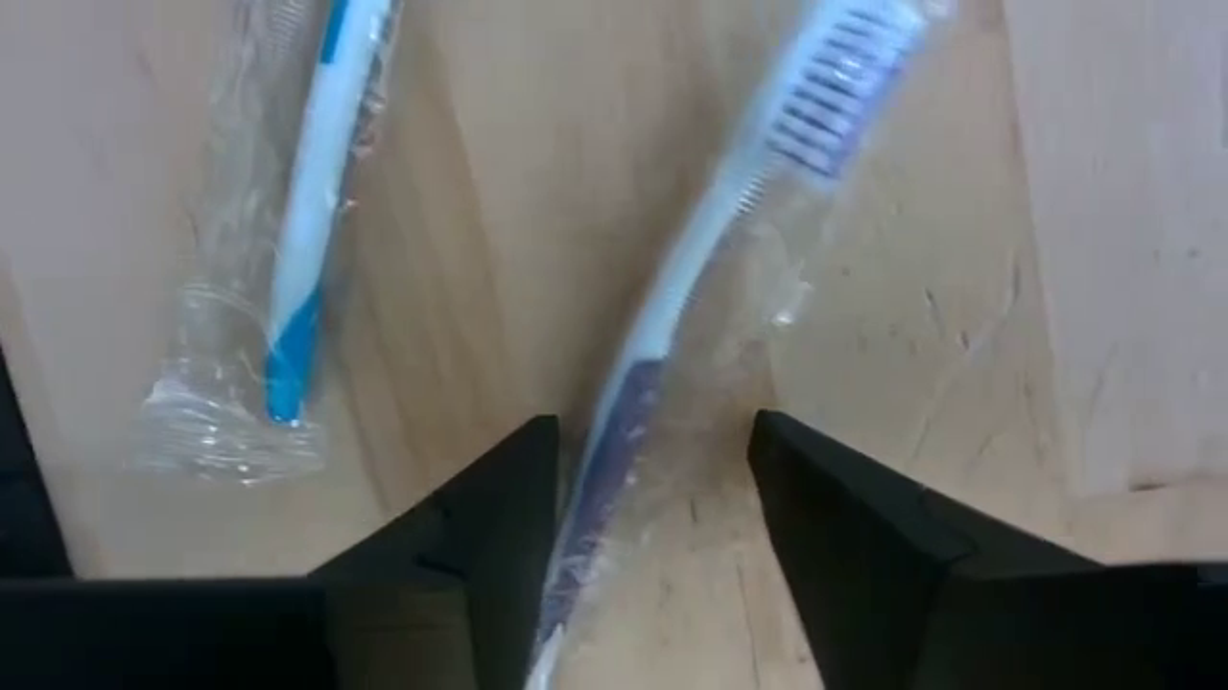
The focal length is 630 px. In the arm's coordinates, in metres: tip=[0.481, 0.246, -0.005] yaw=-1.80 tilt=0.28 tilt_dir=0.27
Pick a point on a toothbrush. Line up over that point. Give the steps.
Toothbrush: at (288, 345)
Going straight down, the gripper lands at: (671, 445)
Error right in the image ≈ -0.061 m
Error up in the image ≈ 0.019 m
Image right, in the arm's axes = (cos(yaw), sin(yaw)) = (cos(-1.80), sin(-1.80)) = (-0.227, -0.974)
Image up, in the arm's axes = (-sin(yaw), cos(yaw)) = (0.974, -0.227)
Move = error right × image right + error up × image up = -0.061 × (-0.227, -0.974) + 0.019 × (0.974, -0.227) = (0.032, 0.055) m
New position = tip + move = (0.481, 0.246) + (0.032, 0.055) = (0.513, 0.301) m
Length of the move = √(0.032² + 0.055²) = 0.064 m
Lined up to begin with (within 0.02 m)? 0.064 ≥ 0.02, so no
